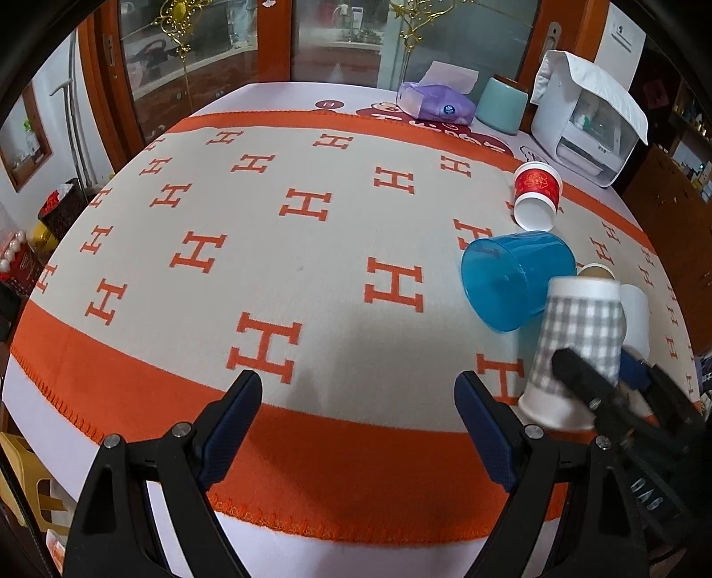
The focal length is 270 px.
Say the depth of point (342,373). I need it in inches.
The camera is 6.6 inches from point (342,373).
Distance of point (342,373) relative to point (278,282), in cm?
It's about 8.3 centimeters.
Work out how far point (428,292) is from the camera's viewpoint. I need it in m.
I'd say 0.208 meters.
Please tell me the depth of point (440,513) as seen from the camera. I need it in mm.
124 millimeters.
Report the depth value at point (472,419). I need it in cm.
9.2 centimeters, roughly.
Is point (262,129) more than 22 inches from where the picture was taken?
no
